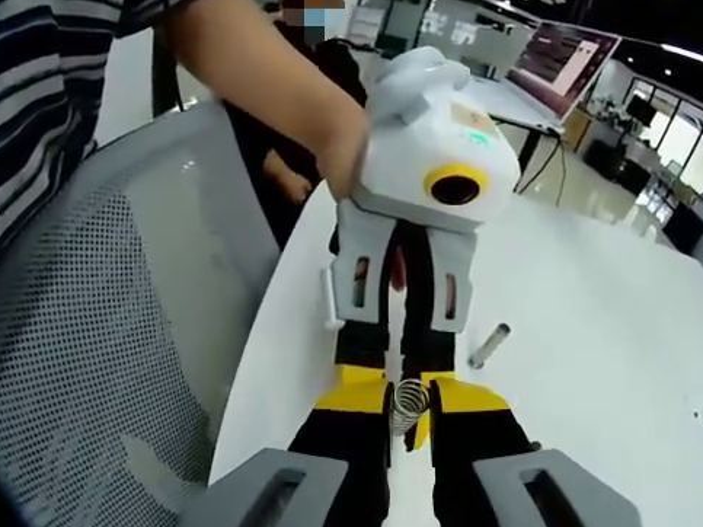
**i need the depth for the spot at 280,265
Reply in plain English.**
32.0 centimetres or so.

**Tell me the distance from the camera to the spot at 507,111. Reply in plain English.**
Somewhere near 46.4 centimetres.

**Given the spot at 360,5 and the spring @ 406,406, return the one farther from the camera. Reply in plain English.**
The spot at 360,5 is further away.

**Please tell me the depth of the spot at 610,272 as seen from the camera. Reply in plain English.**
Maybe 40.0 centimetres.

**What is the distance between the camera and the spot at 571,328? Reply in plain English.**
Its depth is about 30.2 centimetres.

**Can you tell how far the spot at 588,51 is from the camera? Reply in plain English.**
I'd estimate 36.5 centimetres.

